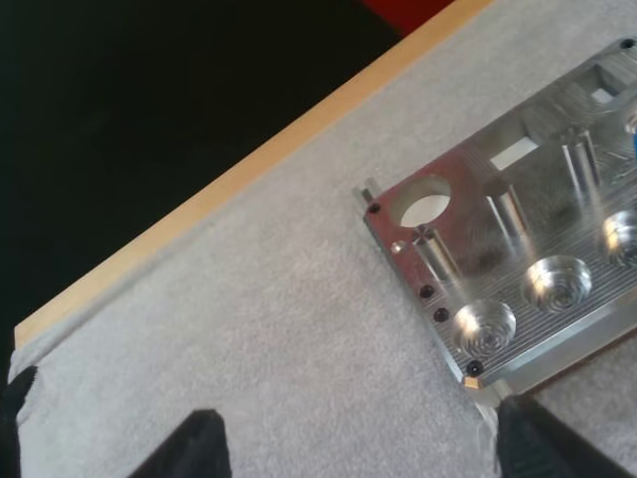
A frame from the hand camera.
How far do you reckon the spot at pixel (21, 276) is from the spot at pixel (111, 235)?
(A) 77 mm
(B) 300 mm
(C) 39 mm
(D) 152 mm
(D)

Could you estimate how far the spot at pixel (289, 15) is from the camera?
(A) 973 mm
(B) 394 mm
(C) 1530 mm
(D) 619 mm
(A)

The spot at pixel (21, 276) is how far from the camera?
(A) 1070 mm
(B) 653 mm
(A)

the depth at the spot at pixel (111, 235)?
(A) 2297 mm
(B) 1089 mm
(B)

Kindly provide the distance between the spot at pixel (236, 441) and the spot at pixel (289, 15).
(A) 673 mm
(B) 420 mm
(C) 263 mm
(A)

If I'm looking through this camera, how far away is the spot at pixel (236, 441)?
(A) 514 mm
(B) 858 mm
(A)

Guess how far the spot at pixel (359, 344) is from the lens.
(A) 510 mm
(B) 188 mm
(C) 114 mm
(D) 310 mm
(A)

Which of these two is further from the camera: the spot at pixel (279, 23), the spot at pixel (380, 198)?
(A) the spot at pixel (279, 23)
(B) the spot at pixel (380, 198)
(A)

